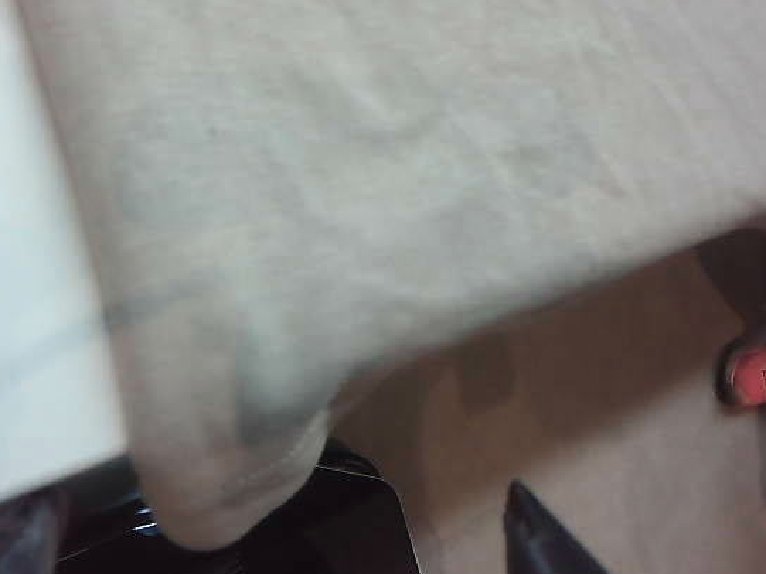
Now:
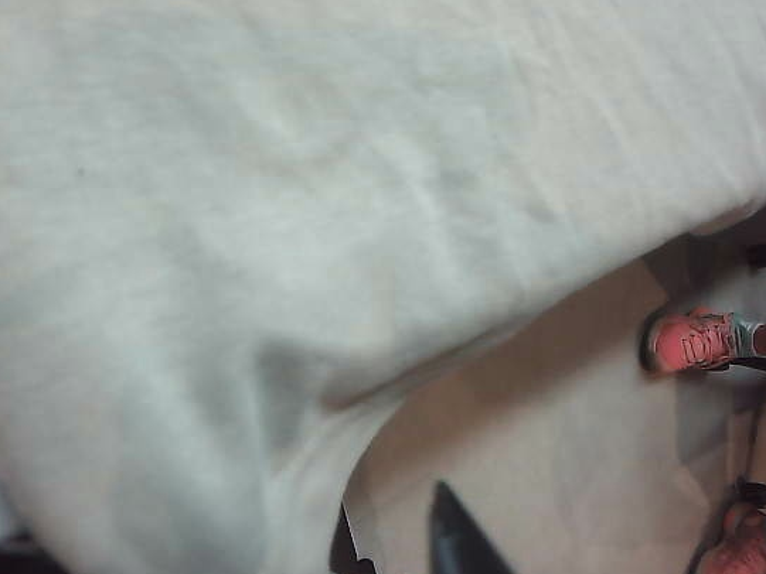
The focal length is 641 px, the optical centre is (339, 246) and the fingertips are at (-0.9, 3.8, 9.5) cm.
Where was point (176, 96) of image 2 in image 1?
[288, 73]
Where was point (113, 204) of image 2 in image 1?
[238, 159]
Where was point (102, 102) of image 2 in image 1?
[230, 75]
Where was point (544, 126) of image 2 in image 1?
[611, 109]
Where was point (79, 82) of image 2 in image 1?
[214, 58]
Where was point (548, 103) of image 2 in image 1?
[615, 89]
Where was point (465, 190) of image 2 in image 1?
[538, 164]
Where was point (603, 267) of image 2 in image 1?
[673, 244]
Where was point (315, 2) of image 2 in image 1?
out of view
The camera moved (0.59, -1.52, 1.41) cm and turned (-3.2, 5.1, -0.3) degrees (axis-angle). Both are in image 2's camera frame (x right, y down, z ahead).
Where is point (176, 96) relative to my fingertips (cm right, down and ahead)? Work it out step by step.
Match in image 1: (288, 73)
Lens distortion: small
Without the rotation = (288, 73) rotated by (3.2, -5.1, 0.3) degrees = (230, 31)
Shift in y = 31 - 96 = -65 px
Pixels from centre = 31 - 246 = -215 px
Depth = (focal length * move down - pixels from centre * move ahead) / shift = (641 * (-1.52) - (-215) * 1.41) / (-65) = (-974.32 - (-303.15)) / (-65) = -671.17 / (-65) = 10.3 cm
Right of the camera = (x - centre x) * depth / focal length = (176 - 339) * 10.3 / 641 = -2.6 cm
Down from the camera = (y - centre y) * depth / focal length = (96 - 246) * 10.3 / 641 = -2.4 cm
Offset = (right, down, depth) - fingertips = (-2.6, -2.4, 10.3) - (-0.9, 3.8, 9.5) = (-1.7, -6.2, 0.8) cm
If I closed now, would that point be between the fingertips? no
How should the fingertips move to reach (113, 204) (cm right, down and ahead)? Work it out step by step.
Match in image 1: (238, 159)
Lens distortion: small
Without the rotation = (238, 159) rotated by (3.2, -5.1, 0.3) degrees = (178, 120)
Shift in y = 120 - 204 = -84 px
Pixels from centre = 120 - 246 = -126 px
Depth = (focal length * move down - pixels from centre * move ahead) / shift = (641 * (-1.52) - (-126) * 1.41) / (-84) = (-974.32 - (-177.66)) / (-84) = -796.66 / (-84) = 9.5 cm
Right of the camera = (x - centre x) * depth / focal length = (113 - 339) * 9.5 / 641 = -3.3 cm
Down from the camera = (y - centre y) * depth / focal length = (204 - 246) * 9.5 / 641 = -0.6 cm
Offset = (right, down, depth) - fingertips = (-3.3, -0.6, 9.5) - (-0.9, 3.8, 9.5) = (-2.4, -4.4, 0.0) cm
If I closed now, would that point be between the fingertips? no
